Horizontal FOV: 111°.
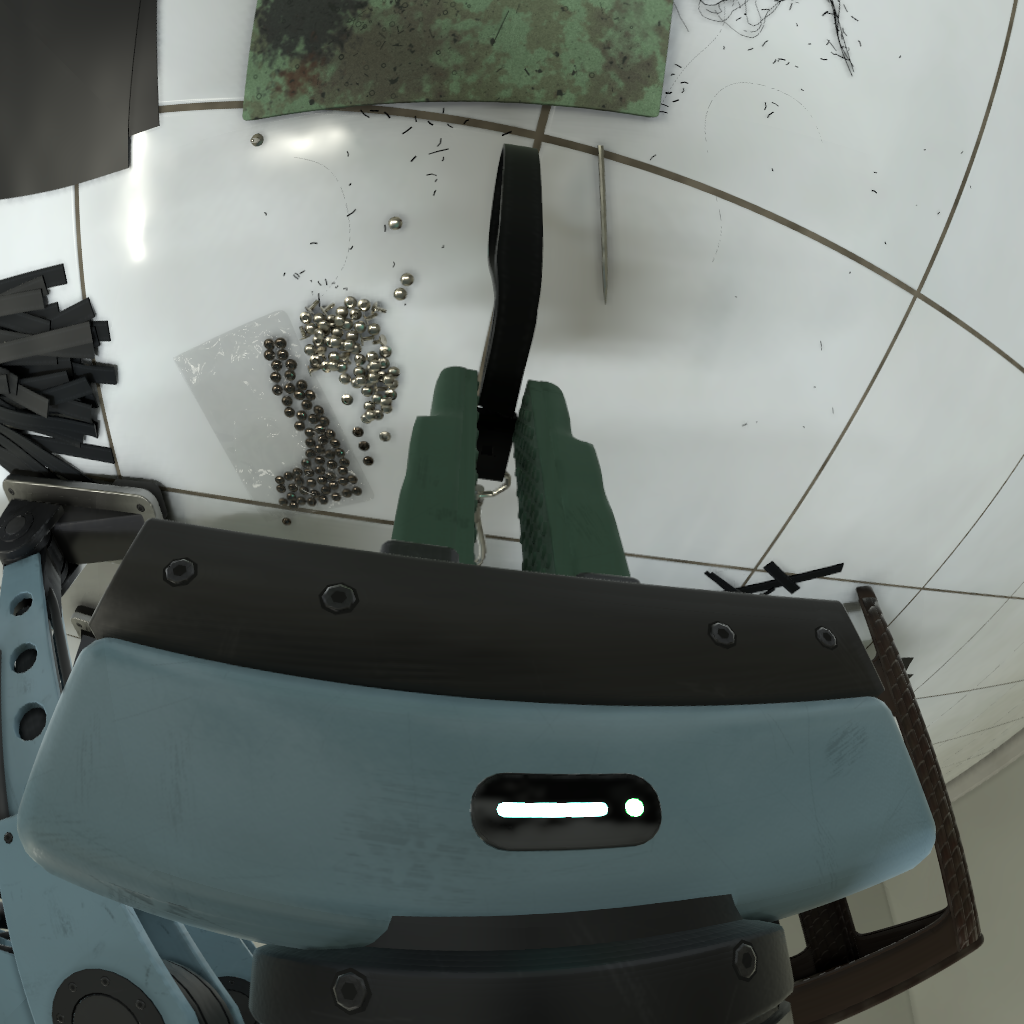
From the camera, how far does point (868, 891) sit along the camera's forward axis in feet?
5.65

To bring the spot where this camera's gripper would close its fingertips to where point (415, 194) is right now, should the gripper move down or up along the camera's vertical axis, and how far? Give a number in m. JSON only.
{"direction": "up", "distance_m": 0.149}

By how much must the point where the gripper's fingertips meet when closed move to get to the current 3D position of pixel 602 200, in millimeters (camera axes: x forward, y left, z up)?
(114, -56, 147)

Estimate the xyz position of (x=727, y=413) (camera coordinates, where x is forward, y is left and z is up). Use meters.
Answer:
(0.365, -0.160, 0.073)

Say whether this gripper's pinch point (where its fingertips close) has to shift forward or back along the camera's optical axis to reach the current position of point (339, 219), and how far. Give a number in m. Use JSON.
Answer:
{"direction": "forward", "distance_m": 0.116}

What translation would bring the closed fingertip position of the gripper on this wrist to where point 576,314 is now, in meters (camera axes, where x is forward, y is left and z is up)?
(0.165, -0.045, 0.093)

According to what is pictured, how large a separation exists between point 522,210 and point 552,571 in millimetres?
119

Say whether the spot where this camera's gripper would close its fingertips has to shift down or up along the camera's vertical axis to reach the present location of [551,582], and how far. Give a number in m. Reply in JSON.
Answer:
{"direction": "down", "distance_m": 0.040}

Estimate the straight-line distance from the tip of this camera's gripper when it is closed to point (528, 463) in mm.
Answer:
34

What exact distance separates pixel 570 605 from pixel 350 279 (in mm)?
292

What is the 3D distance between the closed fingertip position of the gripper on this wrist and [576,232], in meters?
0.19

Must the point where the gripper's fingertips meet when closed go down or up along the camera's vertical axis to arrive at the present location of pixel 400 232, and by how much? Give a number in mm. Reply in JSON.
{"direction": "up", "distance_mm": 132}

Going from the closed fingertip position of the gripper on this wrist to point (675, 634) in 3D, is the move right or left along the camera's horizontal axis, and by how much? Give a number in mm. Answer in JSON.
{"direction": "right", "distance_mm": 26}

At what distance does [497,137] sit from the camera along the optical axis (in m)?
0.24

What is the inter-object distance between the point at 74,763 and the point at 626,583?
7.0 cm

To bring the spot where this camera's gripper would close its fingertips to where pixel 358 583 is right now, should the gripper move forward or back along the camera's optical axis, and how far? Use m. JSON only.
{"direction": "back", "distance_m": 0.088}

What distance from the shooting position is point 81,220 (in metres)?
0.23

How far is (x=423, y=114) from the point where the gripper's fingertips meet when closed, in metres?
0.21

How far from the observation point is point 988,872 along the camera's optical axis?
121.4 cm

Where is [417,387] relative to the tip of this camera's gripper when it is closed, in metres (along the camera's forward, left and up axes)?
(0.194, 0.059, 0.052)
